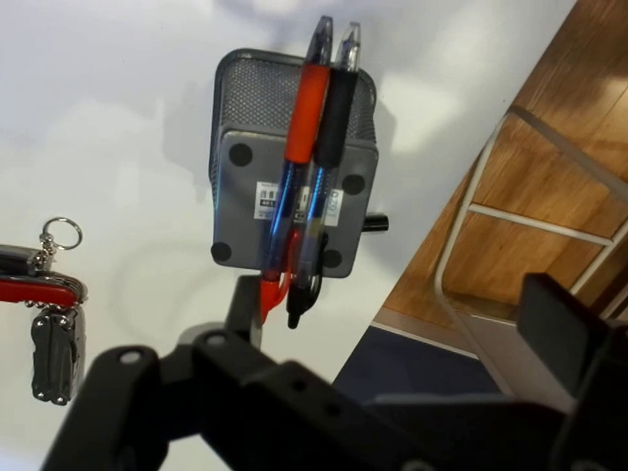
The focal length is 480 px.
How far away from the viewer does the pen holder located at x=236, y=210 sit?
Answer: 0.214 metres
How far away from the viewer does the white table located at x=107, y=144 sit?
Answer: 0.310 metres
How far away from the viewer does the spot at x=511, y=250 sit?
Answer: 1.276 metres
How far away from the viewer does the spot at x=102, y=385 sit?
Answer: 0.096 metres
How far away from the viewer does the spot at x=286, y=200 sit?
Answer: 0.206 metres
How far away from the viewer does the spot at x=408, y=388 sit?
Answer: 1.165 metres
